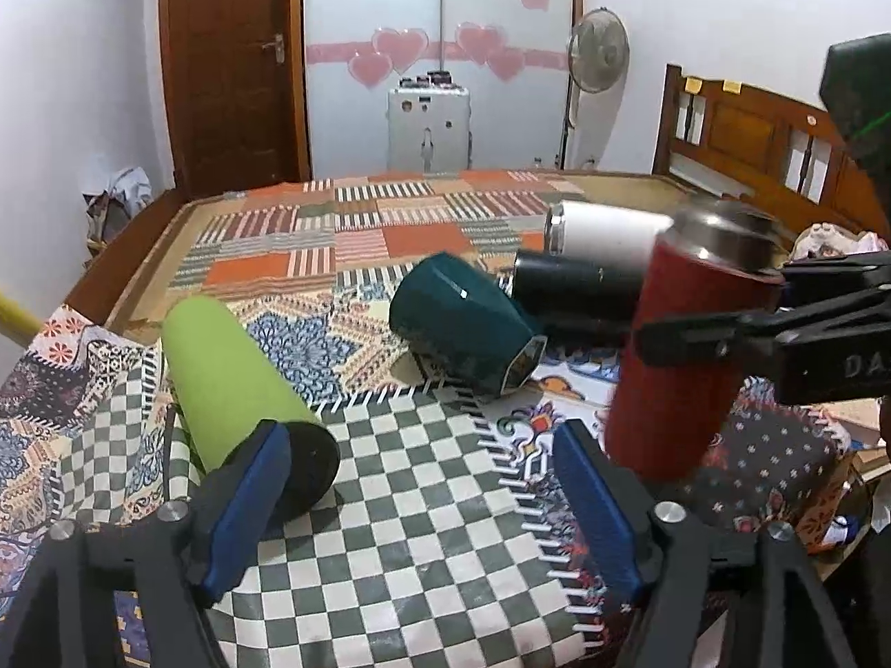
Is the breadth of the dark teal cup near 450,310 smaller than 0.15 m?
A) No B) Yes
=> B
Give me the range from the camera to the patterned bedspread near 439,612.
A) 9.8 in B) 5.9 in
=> B
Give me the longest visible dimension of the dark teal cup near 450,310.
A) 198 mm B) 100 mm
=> B
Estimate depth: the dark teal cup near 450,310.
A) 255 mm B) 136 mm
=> A
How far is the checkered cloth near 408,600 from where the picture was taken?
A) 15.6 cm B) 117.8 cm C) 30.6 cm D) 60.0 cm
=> A
